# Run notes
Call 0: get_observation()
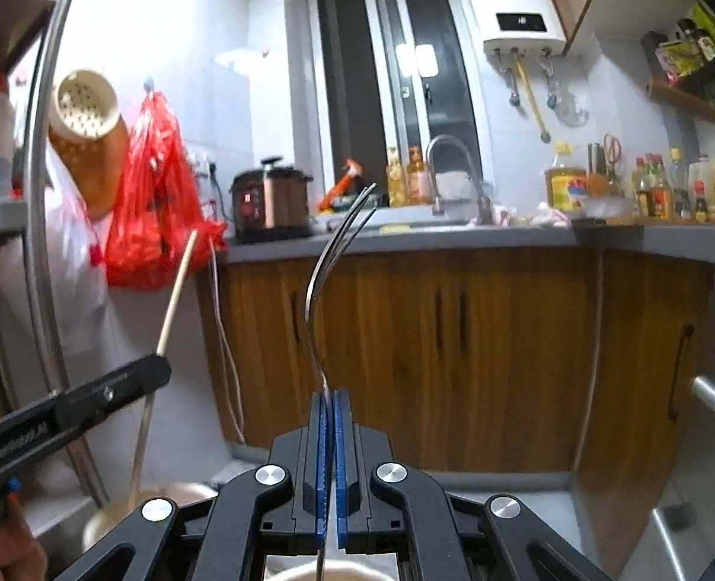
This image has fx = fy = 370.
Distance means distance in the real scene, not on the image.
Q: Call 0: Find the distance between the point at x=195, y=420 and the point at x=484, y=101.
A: Estimated: 166.1 centimetres.
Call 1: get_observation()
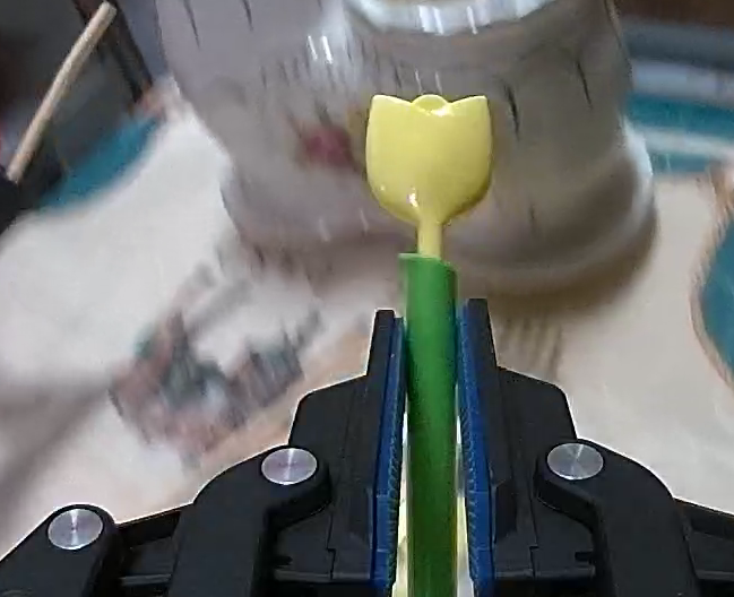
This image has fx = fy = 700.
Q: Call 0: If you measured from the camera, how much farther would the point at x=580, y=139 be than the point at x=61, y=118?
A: 62.5 centimetres farther.
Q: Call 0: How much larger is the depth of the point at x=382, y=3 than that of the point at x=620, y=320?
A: Something like 81.9 centimetres.
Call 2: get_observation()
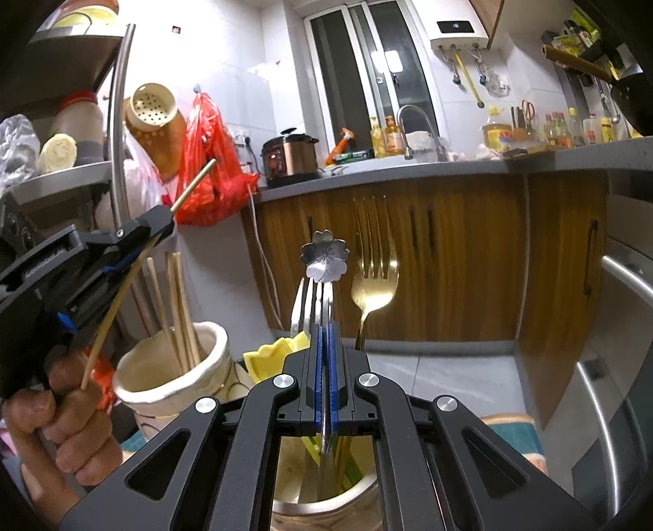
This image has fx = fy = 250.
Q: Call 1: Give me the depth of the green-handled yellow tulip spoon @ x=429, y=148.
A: Maybe 13.3 centimetres.
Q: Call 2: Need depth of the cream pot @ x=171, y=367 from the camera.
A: Approximately 14.6 centimetres.
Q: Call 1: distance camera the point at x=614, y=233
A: Approximately 23.2 centimetres.
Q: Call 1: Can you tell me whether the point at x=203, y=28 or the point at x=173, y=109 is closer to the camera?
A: the point at x=203, y=28
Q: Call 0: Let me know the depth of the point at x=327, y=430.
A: Depth: 10.2 centimetres.
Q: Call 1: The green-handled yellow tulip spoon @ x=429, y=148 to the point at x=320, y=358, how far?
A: About 14.3 centimetres.
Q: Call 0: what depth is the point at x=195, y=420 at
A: Its depth is about 109.9 centimetres.
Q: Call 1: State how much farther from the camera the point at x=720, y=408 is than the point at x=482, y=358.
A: That's about 9.5 centimetres.
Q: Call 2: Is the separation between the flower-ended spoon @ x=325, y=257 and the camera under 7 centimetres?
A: No
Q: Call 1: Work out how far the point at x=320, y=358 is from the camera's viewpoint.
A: Close to 26.3 centimetres.
